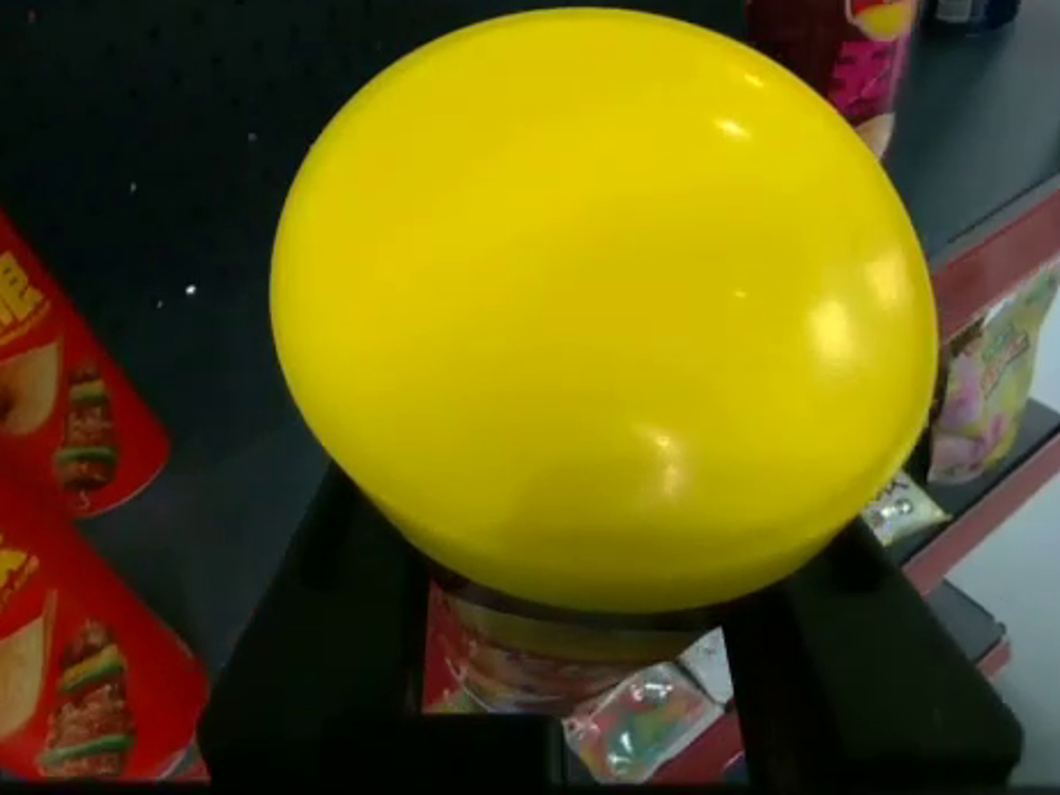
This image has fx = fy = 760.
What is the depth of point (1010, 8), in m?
0.551
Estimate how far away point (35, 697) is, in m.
0.213
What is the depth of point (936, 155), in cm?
46.1
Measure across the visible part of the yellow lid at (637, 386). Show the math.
True size ≈ 6.6 cm
Endpoints: (469, 26), (737, 599)
Apparent size = √((737 − 469)² + (599 − 26)²) = 633 px
